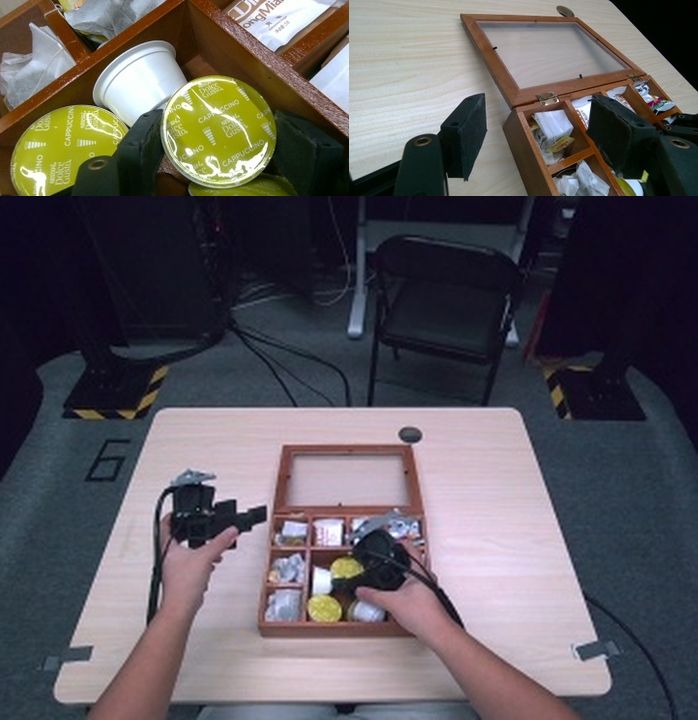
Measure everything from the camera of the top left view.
Input: Would you mind estimating how wide the green-lidded coffee pod at (219, 129) is?
Output: 0.046 m
Input: Compute the depth of the green-lidded coffee pod at (219, 129) in camera coordinates.
Output: 0.083 m
